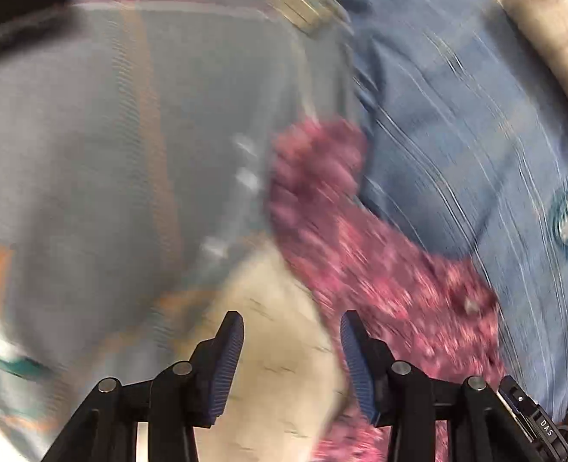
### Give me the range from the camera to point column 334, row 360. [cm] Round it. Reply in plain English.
20 centimetres, roughly.

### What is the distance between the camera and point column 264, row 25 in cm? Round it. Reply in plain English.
20 centimetres from the camera.

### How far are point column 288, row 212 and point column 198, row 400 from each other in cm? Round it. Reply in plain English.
Around 16 centimetres, point to point.

